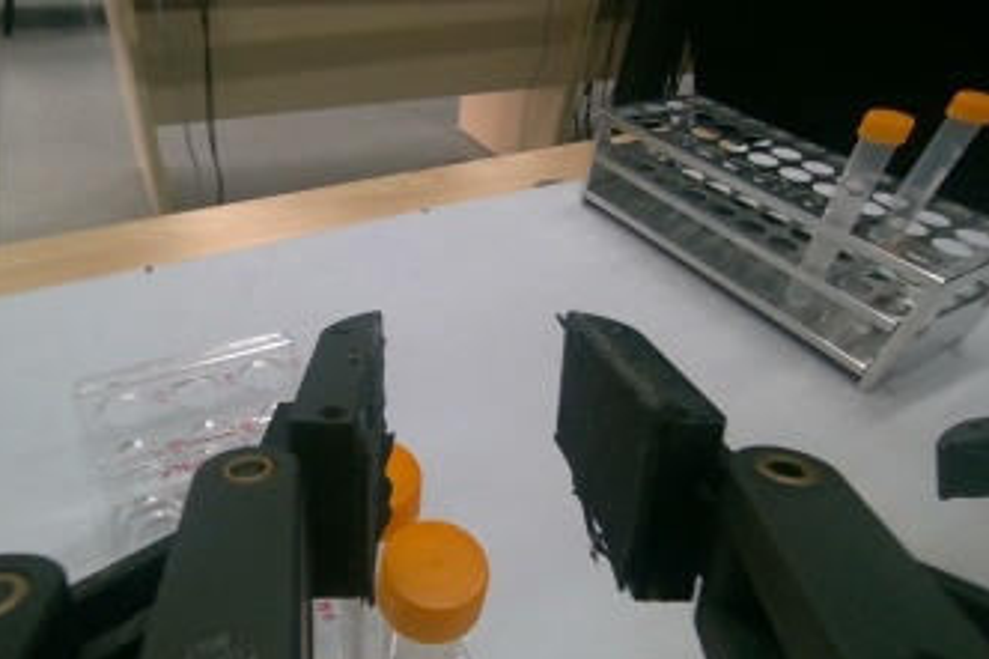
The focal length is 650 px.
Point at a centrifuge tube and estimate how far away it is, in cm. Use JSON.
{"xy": [433, 574], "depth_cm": 12.1}
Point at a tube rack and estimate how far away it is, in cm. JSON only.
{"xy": [704, 177], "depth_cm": 42.5}
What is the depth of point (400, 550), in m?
0.125
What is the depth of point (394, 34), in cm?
150.3
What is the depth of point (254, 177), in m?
2.001
